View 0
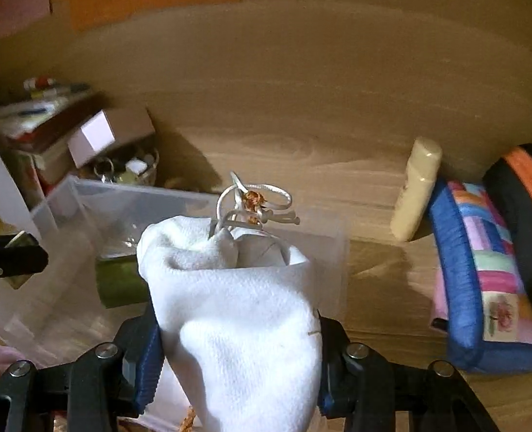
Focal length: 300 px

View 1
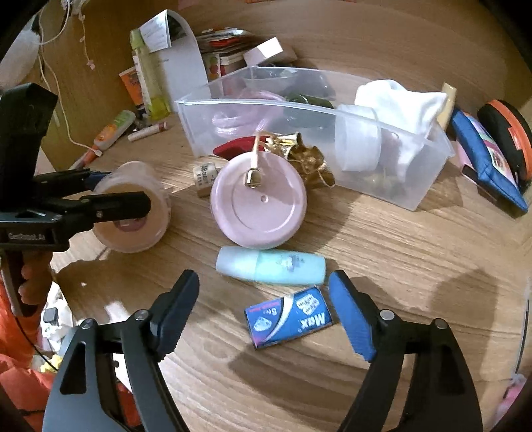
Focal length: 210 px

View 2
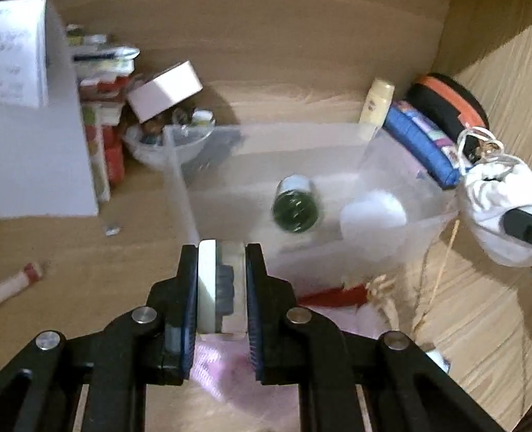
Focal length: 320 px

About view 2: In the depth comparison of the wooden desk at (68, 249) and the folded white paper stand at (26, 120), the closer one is the folded white paper stand.
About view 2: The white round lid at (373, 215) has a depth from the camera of 27.4 cm.
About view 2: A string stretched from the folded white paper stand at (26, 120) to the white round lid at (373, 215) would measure 30.5 cm.
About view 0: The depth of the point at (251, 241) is 10.6 cm.
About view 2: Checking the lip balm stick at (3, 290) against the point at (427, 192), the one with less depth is the lip balm stick at (3, 290).
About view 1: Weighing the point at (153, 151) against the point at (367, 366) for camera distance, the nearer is the point at (367, 366).
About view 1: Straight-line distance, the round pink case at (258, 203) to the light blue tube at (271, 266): 3.9 cm.
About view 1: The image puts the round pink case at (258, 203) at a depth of 12.0 cm.
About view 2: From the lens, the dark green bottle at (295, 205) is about 28.9 cm away.
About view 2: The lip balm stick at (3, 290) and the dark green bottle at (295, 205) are 26.7 cm apart.
